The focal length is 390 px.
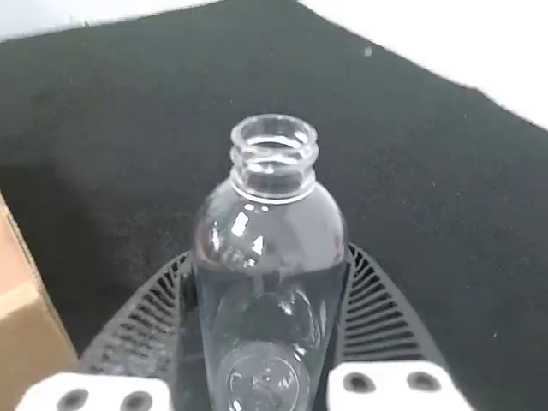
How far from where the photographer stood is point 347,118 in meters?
0.311

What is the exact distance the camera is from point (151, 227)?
22.1cm

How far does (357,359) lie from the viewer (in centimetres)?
8.6

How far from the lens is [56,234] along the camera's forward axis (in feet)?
0.707

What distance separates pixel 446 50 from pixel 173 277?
0.361 m

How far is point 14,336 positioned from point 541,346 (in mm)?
226

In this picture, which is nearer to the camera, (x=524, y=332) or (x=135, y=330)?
(x=135, y=330)

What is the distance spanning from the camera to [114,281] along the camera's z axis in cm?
19.6

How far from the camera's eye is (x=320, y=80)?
1.130 feet

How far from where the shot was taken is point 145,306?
0.333 feet

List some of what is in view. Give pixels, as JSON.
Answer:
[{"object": "uncapped clear plastic bottle", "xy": [272, 188]}]

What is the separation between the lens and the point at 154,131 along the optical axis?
28.4 cm

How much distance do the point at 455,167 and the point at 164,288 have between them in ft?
0.794

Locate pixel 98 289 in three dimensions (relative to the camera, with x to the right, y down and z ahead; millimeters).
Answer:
(-84, 44, 192)

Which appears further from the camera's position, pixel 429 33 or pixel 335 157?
pixel 429 33

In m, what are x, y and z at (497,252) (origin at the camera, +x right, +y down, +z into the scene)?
(0.135, 0.031, 0.230)

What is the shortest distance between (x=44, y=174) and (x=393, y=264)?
220mm

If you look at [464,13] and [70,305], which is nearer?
[70,305]
